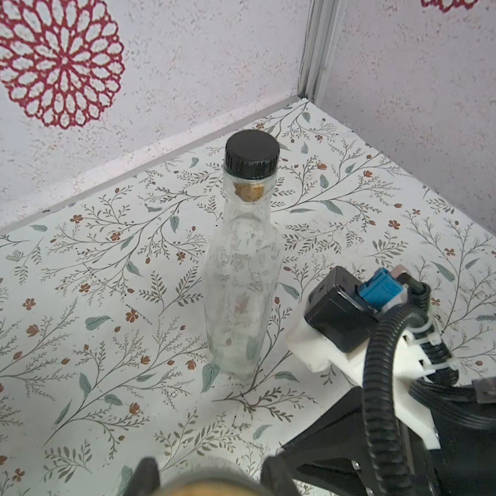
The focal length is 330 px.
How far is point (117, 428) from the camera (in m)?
0.355
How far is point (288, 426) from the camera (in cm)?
35.1
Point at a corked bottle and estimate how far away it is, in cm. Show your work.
Position in the image: (243, 254)
Edge pixels: (208, 247), (280, 260)
Size in the image = sqrt((280 - 208)^2 + (260 - 247)^2) = 73 px
Physical size: about 5.2 cm
Distance from the camera = focal length * physical size / size in the image = 330 * 5.2 / 73 = 23.5 cm
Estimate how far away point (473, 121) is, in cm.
48.7
